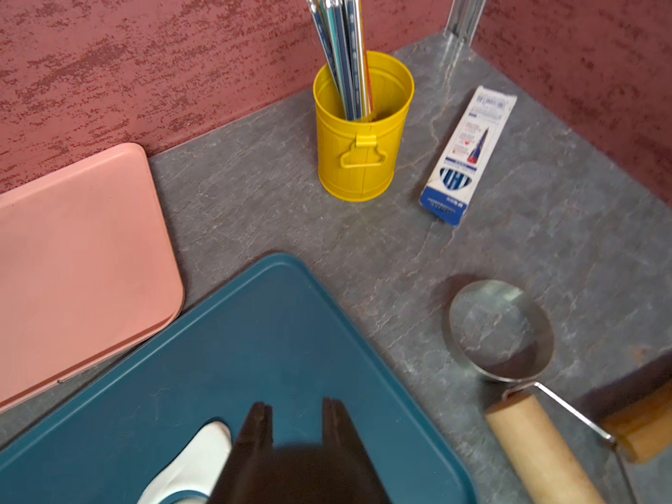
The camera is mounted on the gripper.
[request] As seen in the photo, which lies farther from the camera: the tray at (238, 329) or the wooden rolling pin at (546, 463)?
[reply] tray
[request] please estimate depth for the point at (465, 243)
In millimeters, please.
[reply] 358
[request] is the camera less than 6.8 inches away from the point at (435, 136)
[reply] No.
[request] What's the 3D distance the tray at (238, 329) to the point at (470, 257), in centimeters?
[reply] 24.7
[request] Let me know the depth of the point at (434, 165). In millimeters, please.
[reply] 401
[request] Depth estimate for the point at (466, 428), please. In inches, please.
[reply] 11.2
